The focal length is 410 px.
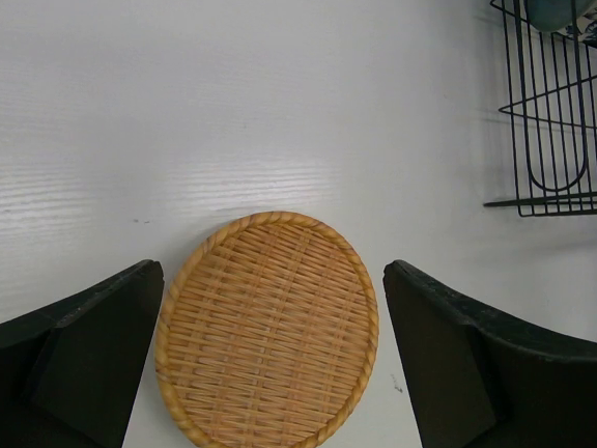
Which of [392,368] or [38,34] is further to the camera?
[392,368]

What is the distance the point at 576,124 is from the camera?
0.541 m

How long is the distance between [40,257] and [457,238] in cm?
36.1

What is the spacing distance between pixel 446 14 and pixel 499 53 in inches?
3.54

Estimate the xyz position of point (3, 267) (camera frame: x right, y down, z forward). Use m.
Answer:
(-0.166, 0.024, 0.223)

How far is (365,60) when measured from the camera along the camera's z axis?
36.4cm

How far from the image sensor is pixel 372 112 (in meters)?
0.364

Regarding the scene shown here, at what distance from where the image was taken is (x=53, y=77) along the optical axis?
0.239 metres

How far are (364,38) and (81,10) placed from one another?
0.756ft

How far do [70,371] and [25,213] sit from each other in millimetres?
183

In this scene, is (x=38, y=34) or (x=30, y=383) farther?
(x=38, y=34)

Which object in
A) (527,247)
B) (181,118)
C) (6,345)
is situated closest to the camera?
(6,345)

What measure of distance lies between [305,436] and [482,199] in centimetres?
30.0

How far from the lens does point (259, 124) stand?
308 mm

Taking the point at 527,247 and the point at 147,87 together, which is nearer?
the point at 147,87

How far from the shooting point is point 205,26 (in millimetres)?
290

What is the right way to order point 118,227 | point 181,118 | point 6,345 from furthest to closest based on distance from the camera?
point 181,118, point 118,227, point 6,345

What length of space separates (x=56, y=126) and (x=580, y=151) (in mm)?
607

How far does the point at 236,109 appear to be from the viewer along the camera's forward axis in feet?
0.981

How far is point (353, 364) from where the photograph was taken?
32.0cm

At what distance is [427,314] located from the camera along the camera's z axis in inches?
4.22

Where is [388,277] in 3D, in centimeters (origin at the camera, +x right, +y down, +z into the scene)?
(3.3, 2.0, 15.0)

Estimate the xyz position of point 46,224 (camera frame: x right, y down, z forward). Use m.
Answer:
(-0.149, 0.000, 0.234)
